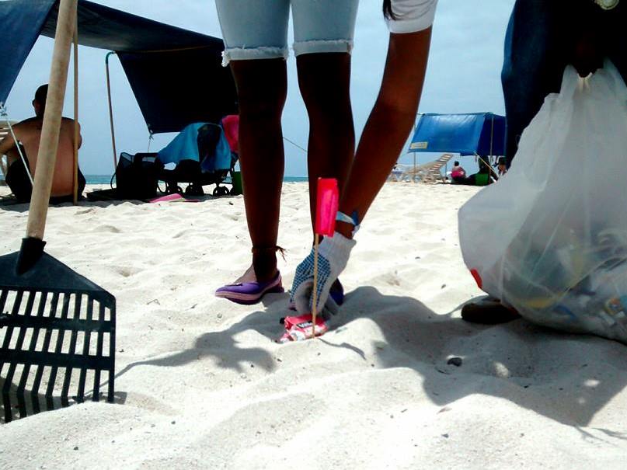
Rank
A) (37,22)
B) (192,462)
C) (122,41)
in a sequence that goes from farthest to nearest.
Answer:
(122,41) → (37,22) → (192,462)

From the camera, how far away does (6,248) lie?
6.90 ft

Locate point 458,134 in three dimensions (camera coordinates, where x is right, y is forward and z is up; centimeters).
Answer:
(311, 1152, 214)

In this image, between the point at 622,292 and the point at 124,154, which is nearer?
the point at 622,292

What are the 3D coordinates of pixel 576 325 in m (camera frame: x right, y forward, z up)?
(0.51, 1.05, -0.18)

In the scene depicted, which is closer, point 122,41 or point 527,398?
point 527,398

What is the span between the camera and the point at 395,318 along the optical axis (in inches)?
48.3

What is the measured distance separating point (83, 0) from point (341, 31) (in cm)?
439

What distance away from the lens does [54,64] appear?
40.7 inches

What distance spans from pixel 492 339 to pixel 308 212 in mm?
2224

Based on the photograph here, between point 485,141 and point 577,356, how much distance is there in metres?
11.1

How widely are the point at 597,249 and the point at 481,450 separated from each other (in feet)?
1.86

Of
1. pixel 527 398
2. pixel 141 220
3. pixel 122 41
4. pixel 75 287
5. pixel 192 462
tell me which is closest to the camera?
pixel 192 462

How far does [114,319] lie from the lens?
88cm

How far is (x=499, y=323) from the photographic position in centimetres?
122

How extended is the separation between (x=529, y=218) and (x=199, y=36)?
5.65 metres

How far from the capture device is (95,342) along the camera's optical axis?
116 cm

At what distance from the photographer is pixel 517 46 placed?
46.8 inches

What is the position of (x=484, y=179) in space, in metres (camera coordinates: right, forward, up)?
(3.30, 10.37, 1.06)

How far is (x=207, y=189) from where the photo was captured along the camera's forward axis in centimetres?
657

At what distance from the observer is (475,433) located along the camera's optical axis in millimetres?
672

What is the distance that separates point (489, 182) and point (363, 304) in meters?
9.50

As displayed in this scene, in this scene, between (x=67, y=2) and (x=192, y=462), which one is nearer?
(x=192, y=462)
